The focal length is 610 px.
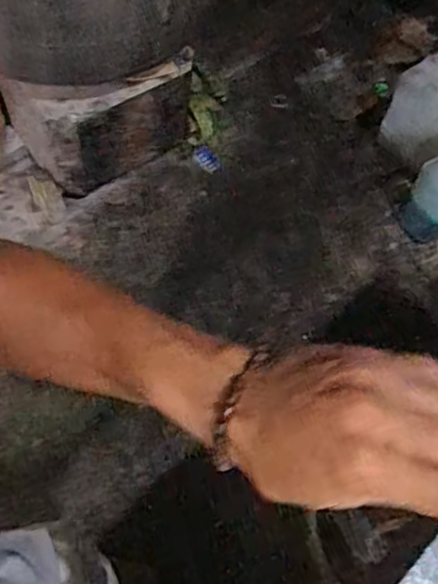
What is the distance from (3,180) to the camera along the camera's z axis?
65.48 inches

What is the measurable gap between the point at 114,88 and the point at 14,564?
1.07 metres

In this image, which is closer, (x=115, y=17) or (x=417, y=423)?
(x=417, y=423)

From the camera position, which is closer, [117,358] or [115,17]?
[117,358]

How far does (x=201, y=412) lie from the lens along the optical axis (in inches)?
13.46

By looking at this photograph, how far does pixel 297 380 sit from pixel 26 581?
0.35 meters

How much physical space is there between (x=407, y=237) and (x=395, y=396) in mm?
1516

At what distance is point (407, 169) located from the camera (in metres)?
1.70

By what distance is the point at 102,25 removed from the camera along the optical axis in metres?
1.17

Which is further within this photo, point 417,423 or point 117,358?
point 117,358

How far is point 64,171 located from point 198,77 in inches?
24.57

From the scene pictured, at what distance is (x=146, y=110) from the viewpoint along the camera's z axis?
1463mm

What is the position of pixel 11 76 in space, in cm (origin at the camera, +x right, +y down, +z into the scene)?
(-48.7, -50.8, 132.9)

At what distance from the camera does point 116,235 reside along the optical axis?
1.72 m

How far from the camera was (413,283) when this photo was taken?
178.1 centimetres

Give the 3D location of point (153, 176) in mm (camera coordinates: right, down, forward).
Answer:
(-202, -363, 1816)

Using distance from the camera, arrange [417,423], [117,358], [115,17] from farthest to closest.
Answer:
[115,17] > [117,358] > [417,423]

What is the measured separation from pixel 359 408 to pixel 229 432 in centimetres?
7.1

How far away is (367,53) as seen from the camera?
2220 millimetres

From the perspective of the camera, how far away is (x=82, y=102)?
1362mm

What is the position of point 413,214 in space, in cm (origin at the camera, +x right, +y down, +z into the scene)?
(53.3, -22.6, 168.1)

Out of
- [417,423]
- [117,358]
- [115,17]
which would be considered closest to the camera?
[417,423]

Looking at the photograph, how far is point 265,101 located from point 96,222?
2.329 ft
